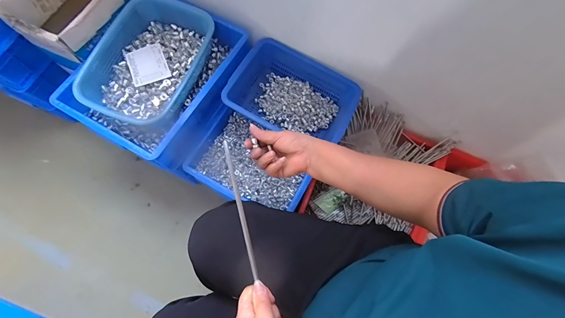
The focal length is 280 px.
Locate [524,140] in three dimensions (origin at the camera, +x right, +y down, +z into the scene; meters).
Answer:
(0.613, -0.046, 0.699)

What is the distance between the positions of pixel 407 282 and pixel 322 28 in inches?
24.75

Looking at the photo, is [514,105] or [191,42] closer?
[514,105]

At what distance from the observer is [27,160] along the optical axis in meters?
0.920

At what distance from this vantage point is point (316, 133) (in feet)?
2.525

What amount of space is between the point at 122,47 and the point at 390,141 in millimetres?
774

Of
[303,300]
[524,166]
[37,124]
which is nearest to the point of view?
[303,300]

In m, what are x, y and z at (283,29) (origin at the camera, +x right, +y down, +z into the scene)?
(0.004, -0.354, 0.752)

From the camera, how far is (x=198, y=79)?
73.5cm

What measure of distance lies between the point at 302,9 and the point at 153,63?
1.303 feet

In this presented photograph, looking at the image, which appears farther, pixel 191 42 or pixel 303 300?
pixel 191 42

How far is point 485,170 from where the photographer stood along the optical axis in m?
0.776

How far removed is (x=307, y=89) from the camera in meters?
0.778

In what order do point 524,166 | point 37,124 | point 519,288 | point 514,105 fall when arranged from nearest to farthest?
point 519,288 → point 514,105 → point 524,166 → point 37,124

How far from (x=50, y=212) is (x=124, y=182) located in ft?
0.703

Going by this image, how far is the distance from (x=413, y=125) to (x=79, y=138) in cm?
109.1

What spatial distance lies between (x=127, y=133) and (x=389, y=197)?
0.646 metres

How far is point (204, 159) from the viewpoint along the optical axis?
2.476ft

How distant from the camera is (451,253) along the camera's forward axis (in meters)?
0.215

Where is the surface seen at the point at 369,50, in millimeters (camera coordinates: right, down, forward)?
(212, -263, 668)

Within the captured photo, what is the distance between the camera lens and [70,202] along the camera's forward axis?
2.834ft

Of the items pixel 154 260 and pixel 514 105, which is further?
pixel 154 260

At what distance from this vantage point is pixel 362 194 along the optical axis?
0.435 meters
